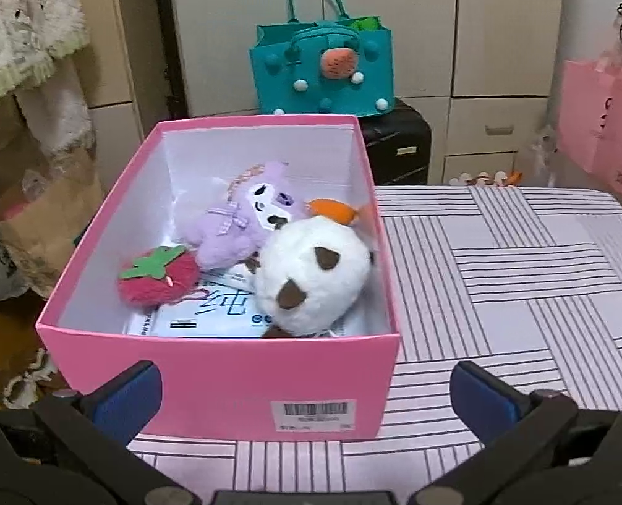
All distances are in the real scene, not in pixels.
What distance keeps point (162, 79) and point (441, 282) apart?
116.8 centimetres

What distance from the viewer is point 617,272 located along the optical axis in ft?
1.35

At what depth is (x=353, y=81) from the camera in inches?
36.21

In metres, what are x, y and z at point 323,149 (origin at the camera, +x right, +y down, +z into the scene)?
(0.013, -0.104, 0.460)

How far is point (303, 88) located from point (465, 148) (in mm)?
610

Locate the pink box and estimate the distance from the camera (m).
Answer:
(229, 382), 0.244 m

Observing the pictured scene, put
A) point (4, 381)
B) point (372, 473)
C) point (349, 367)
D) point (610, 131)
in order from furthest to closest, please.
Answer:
1. point (4, 381)
2. point (610, 131)
3. point (372, 473)
4. point (349, 367)

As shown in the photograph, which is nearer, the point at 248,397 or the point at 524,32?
the point at 248,397

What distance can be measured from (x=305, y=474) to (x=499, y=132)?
1.26m

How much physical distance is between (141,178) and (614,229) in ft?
1.74

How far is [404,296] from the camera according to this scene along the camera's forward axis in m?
0.40

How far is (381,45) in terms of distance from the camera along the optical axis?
0.89 metres

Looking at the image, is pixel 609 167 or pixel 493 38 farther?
pixel 493 38

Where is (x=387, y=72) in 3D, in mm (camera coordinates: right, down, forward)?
(166, -385, 930)

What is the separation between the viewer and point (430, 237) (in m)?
0.46

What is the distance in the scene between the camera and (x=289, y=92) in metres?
0.93

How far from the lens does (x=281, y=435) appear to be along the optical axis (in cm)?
28.3

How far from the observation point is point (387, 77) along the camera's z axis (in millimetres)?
937
